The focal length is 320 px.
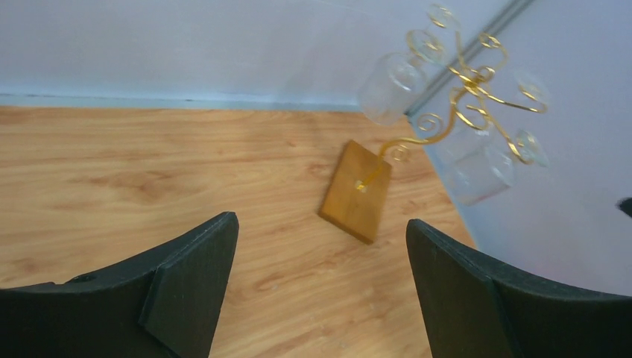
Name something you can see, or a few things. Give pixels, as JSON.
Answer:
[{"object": "rack", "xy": [462, 83]}]

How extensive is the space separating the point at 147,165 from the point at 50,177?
0.396ft

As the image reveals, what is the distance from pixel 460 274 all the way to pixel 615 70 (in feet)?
2.432

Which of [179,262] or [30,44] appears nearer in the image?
[179,262]

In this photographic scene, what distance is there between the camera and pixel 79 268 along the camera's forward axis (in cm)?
39.8

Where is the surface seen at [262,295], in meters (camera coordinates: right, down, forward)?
(-0.089, 0.171, 0.486)

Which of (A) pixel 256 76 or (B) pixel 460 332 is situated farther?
(A) pixel 256 76

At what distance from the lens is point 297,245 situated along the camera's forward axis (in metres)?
0.554

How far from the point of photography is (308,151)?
0.672 m

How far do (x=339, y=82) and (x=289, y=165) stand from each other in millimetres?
250

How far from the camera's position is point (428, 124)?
934 mm

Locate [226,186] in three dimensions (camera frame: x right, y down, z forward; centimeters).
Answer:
(-16.1, 0.6, 54.7)

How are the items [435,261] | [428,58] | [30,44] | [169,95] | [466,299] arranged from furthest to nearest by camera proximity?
[169,95] > [30,44] > [428,58] > [435,261] > [466,299]

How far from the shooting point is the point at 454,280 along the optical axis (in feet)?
0.307

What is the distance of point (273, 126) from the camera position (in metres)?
0.662

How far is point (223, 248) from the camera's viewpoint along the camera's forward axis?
5.14 inches

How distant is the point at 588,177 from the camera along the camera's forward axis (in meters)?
0.636

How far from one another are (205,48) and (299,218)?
328 millimetres
